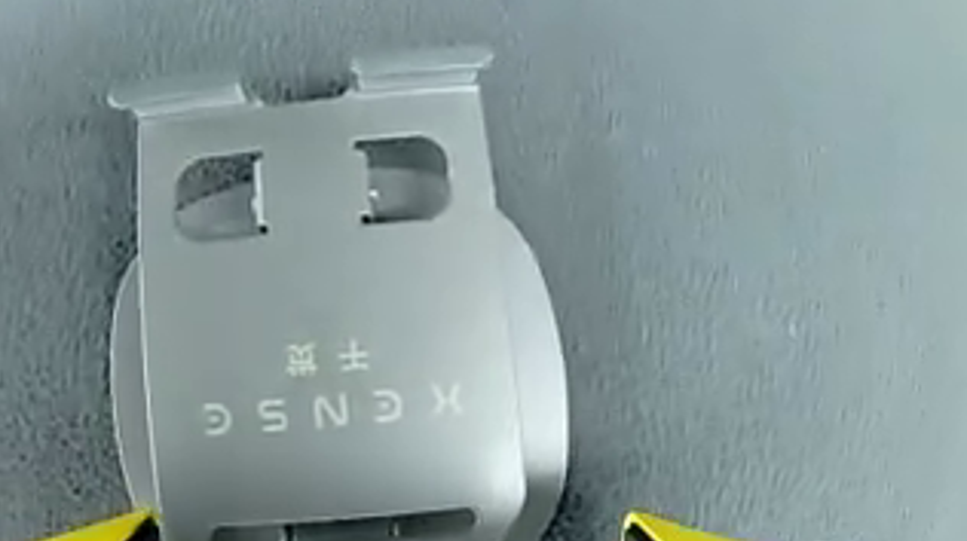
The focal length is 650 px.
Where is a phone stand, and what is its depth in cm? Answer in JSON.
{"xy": [335, 371], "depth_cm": 9.8}
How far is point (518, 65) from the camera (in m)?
0.121
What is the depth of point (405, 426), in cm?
9.7
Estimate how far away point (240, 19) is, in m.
0.121
